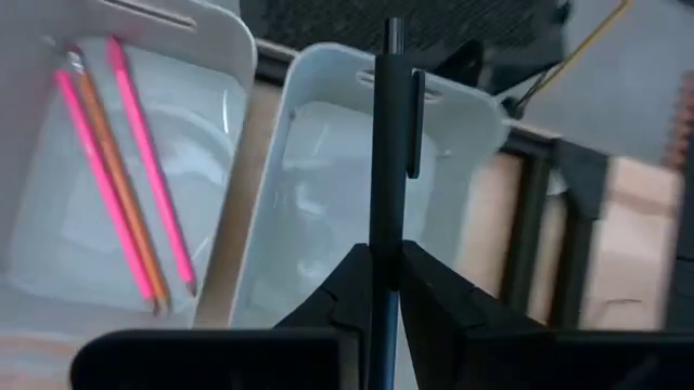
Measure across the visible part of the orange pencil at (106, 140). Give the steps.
Real size ~ 18.5 cm
Endpoints: (73, 49), (168, 308)
Size in pixels = sqrt((168 - 73)**2 + (308 - 49)**2) = 276 px
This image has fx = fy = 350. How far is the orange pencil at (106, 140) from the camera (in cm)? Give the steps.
Distance = focal length * real size / size in pixels = 350 * 18.5 / 276 = 23.5 cm
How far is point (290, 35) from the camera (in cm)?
26.5
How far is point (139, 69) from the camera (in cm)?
24.2
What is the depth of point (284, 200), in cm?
26.3
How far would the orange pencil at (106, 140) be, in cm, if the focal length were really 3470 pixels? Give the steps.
Distance = focal length * real size / size in pixels = 3470 * 18.5 / 276 = 232.6 cm
